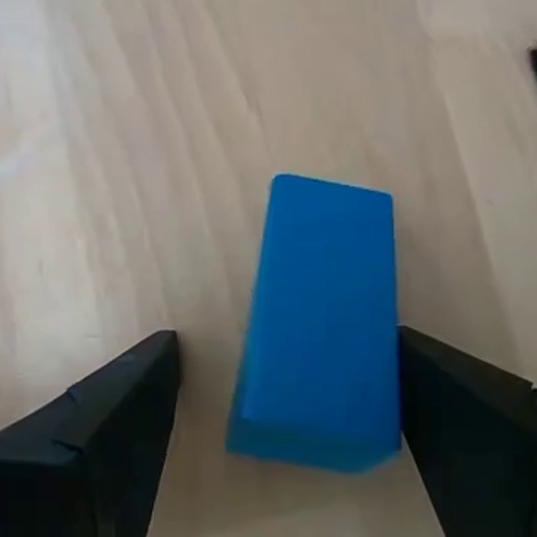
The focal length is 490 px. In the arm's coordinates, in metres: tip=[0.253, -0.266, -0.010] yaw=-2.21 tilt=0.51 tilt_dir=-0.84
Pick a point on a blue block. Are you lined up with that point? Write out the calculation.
Blue block: at (321, 316)
Spot straight below the gripper: (275, 358)
Error right in the image: about 0.005 m
Error up in the image: about 0.009 m
Image right, in the arm's axes = (cos(yaw), sin(yaw)) = (cos(-2.21), sin(-2.21)) = (-0.597, -0.803)
Image up, in the arm's axes = (-sin(yaw), cos(yaw)) = (0.803, -0.597)
Move = error right * image right + error up * image up = 0.005 * (-0.597, -0.803) + 0.009 * (0.803, -0.597) = (0.004, -0.009) m
New position = tip + move = (0.253, -0.266) + (0.004, -0.009) = (0.257, -0.275) m
Length of the move = sqrt(0.004^2 + (-0.009)^2) = 0.010 m
Lined up (within 0.02 m)? 0.010 < 0.02, so yes
